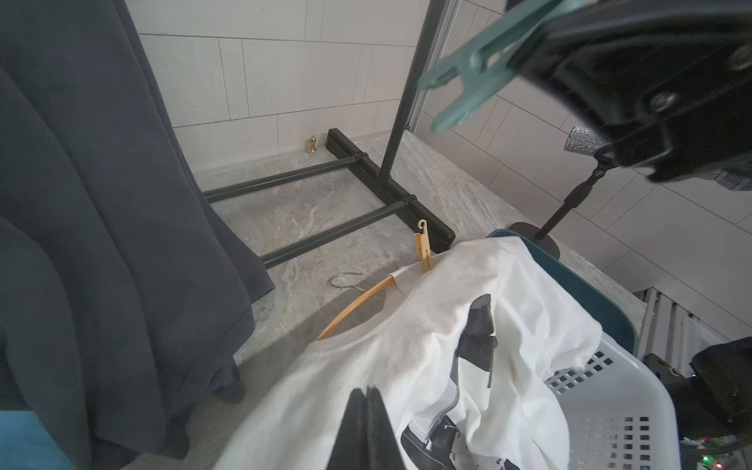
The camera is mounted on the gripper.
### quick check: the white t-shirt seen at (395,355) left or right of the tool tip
Right

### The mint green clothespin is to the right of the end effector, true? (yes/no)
Yes

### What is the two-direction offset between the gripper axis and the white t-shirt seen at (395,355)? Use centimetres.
2.5 centimeters right, 8.8 centimeters down

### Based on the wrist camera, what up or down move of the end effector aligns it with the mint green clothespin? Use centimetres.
10.5 centimeters up

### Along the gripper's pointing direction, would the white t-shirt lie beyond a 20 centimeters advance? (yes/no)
No

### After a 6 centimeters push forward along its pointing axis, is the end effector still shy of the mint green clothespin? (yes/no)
No

